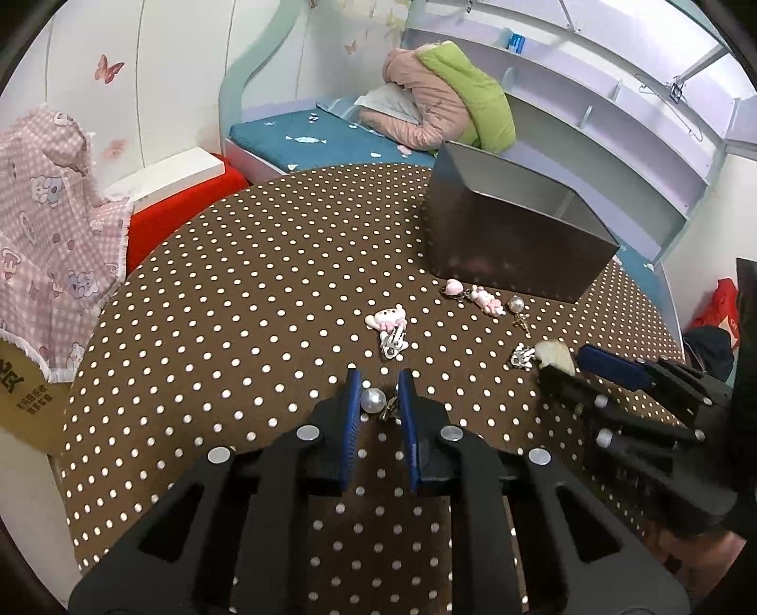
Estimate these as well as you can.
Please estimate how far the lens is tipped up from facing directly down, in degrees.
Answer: 41 degrees.
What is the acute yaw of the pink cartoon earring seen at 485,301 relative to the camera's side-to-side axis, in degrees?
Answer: 18 degrees.
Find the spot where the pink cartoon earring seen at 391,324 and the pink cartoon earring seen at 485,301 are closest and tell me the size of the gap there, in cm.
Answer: 3.1 centimetres.
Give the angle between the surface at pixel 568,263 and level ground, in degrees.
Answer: 89 degrees.
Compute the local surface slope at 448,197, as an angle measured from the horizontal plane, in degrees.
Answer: 88 degrees.
